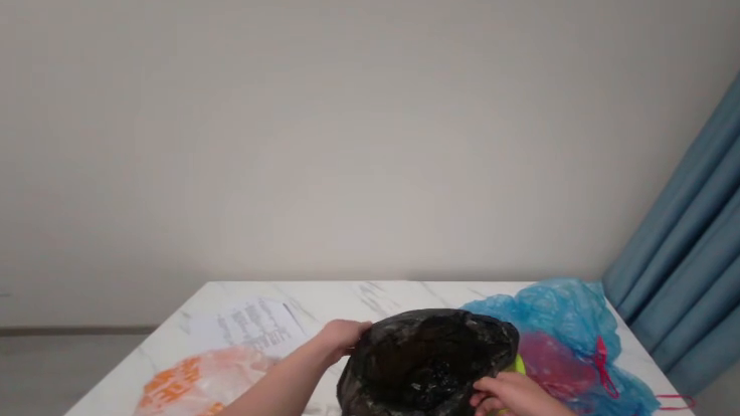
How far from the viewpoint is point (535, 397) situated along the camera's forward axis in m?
0.267

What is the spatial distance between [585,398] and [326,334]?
0.451 metres

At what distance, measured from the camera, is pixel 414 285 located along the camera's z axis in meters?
0.942

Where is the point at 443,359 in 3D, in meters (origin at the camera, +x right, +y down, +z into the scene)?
(0.138, 0.401, 0.556)

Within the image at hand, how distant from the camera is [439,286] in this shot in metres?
0.931

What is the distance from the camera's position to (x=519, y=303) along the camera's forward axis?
702 millimetres

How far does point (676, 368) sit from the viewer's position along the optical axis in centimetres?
48.9

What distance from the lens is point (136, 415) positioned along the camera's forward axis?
525 mm

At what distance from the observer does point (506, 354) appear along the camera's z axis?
38.3 centimetres

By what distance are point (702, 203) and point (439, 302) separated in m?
0.669

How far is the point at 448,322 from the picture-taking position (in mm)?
505

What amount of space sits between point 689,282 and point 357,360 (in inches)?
27.52

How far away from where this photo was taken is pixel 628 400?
1.297ft

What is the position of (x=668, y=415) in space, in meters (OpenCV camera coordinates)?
(0.578, 0.530, 0.401)

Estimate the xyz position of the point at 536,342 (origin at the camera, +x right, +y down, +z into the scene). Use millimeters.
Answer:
(331, 356, 529)

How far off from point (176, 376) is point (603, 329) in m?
0.863

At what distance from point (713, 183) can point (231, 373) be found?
3.199ft
